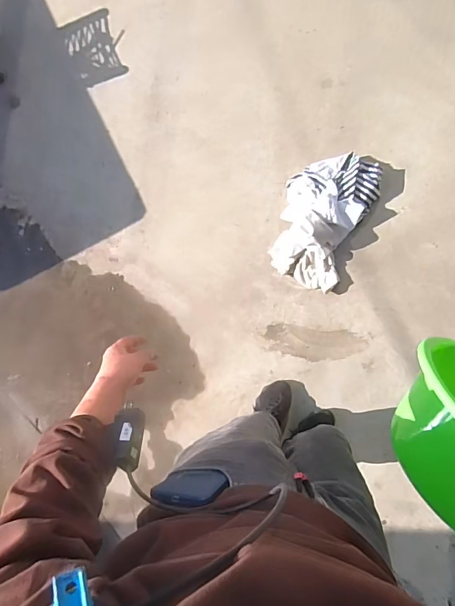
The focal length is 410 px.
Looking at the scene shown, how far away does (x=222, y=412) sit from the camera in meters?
1.271

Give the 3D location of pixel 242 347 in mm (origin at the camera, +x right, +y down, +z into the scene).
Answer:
(49, 144, 1292)

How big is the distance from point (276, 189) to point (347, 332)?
1.663 feet

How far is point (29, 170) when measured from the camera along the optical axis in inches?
54.26

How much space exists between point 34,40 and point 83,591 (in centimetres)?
171.5

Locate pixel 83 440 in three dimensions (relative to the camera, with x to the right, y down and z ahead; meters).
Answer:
(-0.152, 0.146, 0.420)

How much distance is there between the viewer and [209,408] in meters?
1.275

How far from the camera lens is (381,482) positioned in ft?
3.897

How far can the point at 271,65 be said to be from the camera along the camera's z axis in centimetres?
135.6

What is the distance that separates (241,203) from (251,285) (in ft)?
0.893

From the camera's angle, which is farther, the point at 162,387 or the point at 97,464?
the point at 162,387

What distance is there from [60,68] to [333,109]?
913mm

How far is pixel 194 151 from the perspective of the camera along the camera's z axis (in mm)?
1377

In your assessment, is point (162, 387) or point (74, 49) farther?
point (74, 49)

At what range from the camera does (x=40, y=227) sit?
1.376 m

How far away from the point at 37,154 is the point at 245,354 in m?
0.949

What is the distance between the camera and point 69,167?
136.3 cm

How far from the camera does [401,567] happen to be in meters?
1.124

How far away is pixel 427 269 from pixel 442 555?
0.833 meters

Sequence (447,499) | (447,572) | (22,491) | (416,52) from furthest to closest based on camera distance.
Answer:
(416,52) → (447,572) → (447,499) → (22,491)

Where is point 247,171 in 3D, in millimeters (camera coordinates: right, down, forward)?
(65, -420, 1349)

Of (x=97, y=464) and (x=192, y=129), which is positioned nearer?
(x=97, y=464)

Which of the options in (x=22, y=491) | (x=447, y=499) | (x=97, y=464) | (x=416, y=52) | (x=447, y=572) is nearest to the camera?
(x=22, y=491)
